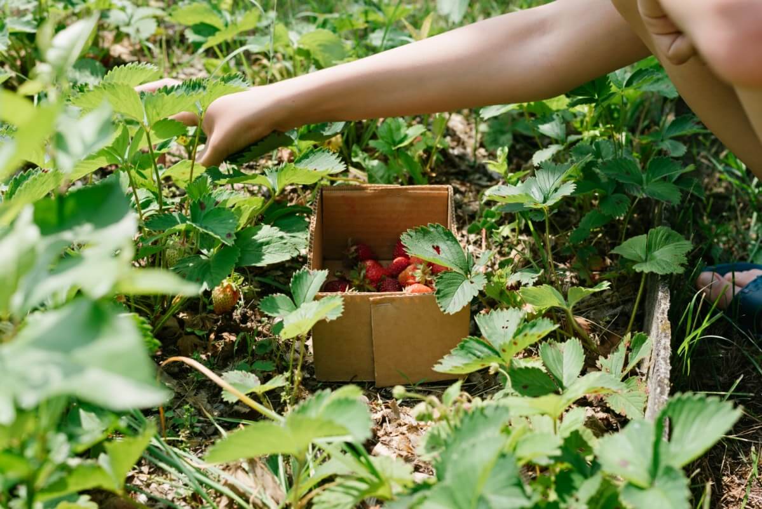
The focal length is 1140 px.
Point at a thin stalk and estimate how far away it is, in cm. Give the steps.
Location: (225, 386)
Opposite edges: (170, 357), (283, 420)
Size in the image = √((283 − 170)² + (420 − 357)²) = 129 px
Physical size ≈ 11.2 cm
Distance from the camera = focal length × physical size / size in the image = 1140 × 11.2 / 129 = 99.0 cm
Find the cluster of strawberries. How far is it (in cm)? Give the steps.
Location: (386, 275)
Opposite edges: (324, 284), (446, 269)
Size in the image = √((446 − 324)² + (284 − 269)²) = 123 px
Physical size ≈ 13.6 cm
Distance from the camera = focal length × physical size / size in the image = 1140 × 13.6 / 123 = 126.0 cm
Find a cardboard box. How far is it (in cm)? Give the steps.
Location: (380, 316)
Opposite edges: (371, 185), (389, 385)
Size in the image = √((389 − 371)² + (385 − 185)²) = 201 px
Physical size ≈ 20.4 cm
Distance from the camera = focal length × physical size / size in the image = 1140 × 20.4 / 201 = 115.7 cm
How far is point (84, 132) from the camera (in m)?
0.80
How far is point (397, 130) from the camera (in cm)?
140.3
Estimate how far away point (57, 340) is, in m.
0.73
